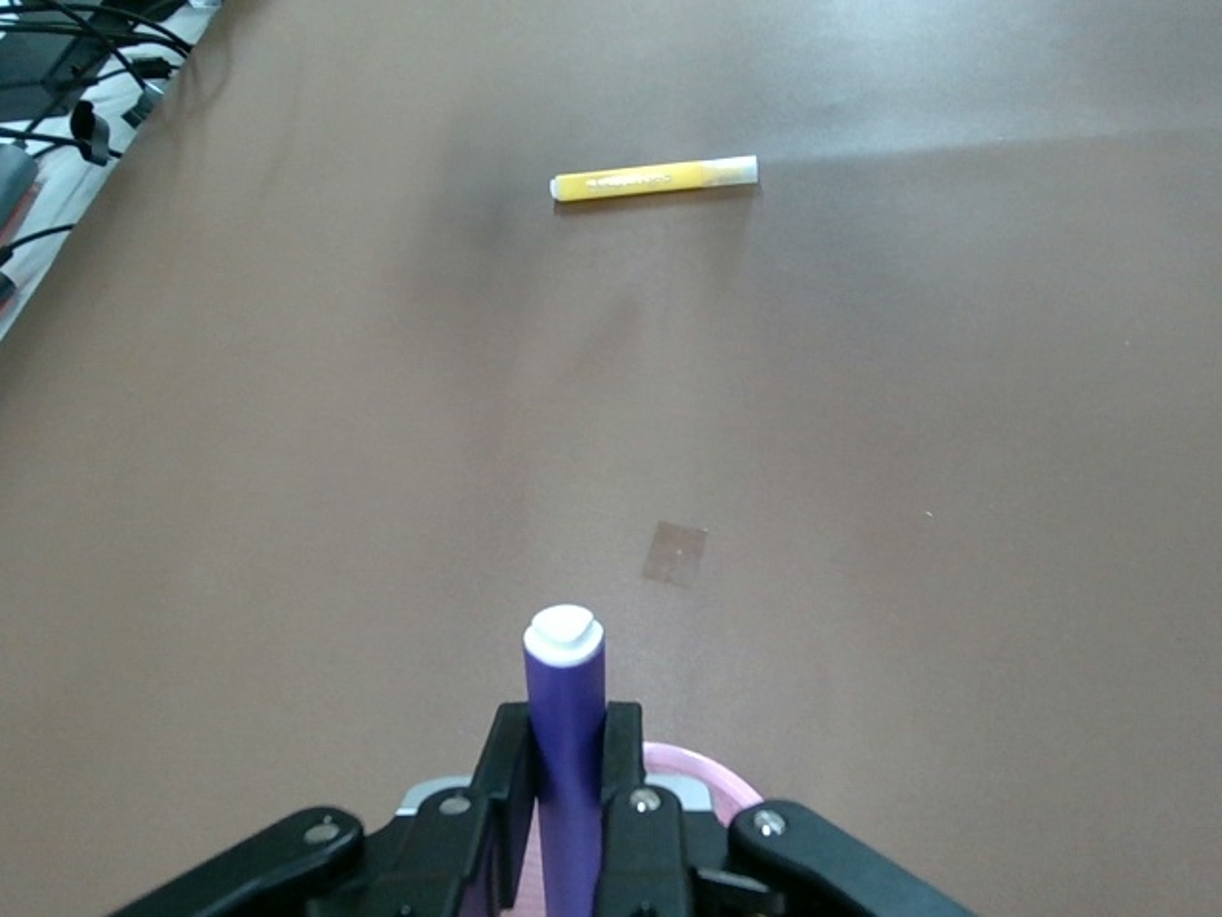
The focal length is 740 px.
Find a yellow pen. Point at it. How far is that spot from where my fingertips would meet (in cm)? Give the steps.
Where the fingertips would meet: pixel (570, 746), depth ≈ 16.4 cm
Yellow pen: pixel (707, 172), depth ≈ 46.3 cm
Ahead = object depth - fingertip depth = 46.3 - 16.4 = 29.9 cm
Right of the fingertips ≈ 6.7 cm
Down from the fingertips ≈ -24.6 cm
Distance = √(ahead² + right² + down²) = √(29.9² + 6.7² + (-24.6)²) = 39.3 cm
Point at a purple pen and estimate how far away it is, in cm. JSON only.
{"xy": [566, 660], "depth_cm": 14.1}
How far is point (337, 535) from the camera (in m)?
0.371
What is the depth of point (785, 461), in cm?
35.6
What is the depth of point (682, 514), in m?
0.349
